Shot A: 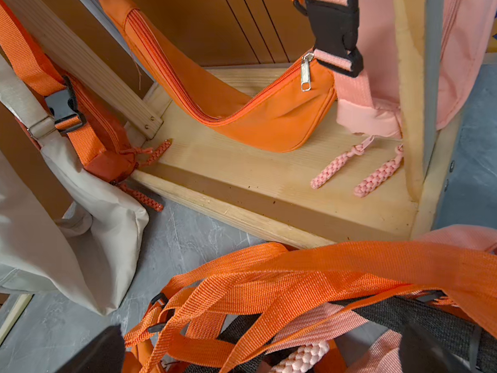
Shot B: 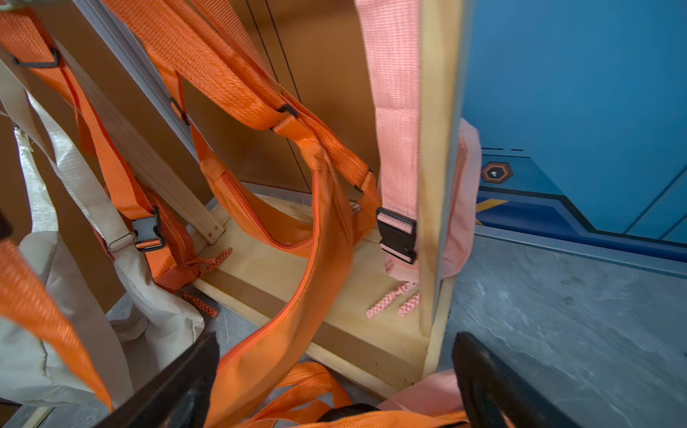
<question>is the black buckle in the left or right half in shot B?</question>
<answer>Left</answer>
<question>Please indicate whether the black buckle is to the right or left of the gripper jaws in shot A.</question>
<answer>Right</answer>
